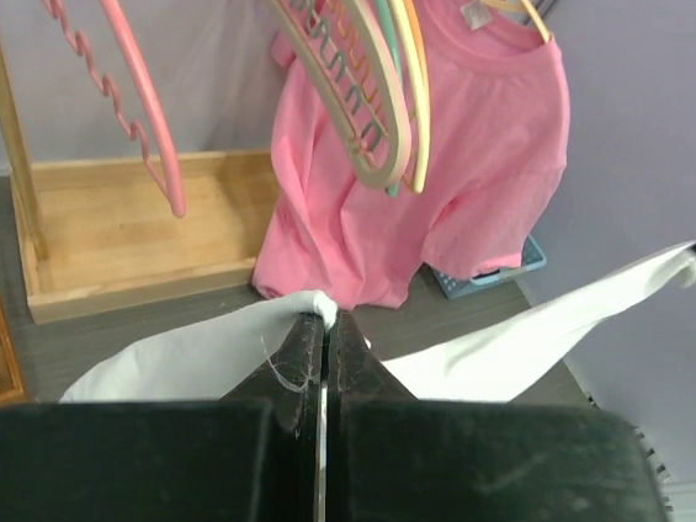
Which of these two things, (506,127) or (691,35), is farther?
(691,35)

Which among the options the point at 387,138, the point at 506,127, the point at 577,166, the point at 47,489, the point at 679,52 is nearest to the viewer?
the point at 47,489

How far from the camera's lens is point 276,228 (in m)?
0.764

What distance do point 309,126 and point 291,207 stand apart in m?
0.128

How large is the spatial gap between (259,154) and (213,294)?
278 mm

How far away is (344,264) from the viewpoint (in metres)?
0.797

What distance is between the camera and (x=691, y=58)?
738 millimetres

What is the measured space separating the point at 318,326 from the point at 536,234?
3.172 feet

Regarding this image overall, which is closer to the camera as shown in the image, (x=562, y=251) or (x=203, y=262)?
(x=203, y=262)

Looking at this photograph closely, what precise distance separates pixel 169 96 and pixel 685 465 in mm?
1060

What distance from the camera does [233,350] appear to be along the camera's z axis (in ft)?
0.610

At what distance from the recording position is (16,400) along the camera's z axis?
1.765ft

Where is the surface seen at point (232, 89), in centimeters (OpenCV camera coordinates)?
(-19.4, -28.7, 79.9)

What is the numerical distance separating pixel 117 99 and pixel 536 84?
584 millimetres

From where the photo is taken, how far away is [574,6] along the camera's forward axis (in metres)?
0.869

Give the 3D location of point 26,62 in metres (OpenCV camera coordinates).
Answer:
(-0.423, -0.262, 0.614)

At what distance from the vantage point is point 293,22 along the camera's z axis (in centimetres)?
54.7

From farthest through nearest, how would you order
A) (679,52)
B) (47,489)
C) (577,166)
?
(577,166), (679,52), (47,489)

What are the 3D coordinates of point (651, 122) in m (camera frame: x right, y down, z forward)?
(0.491, -0.225, 0.796)

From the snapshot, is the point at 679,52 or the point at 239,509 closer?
the point at 239,509

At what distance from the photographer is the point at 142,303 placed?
0.687m

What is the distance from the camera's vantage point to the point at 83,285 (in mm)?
666

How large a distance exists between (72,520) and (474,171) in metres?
0.652
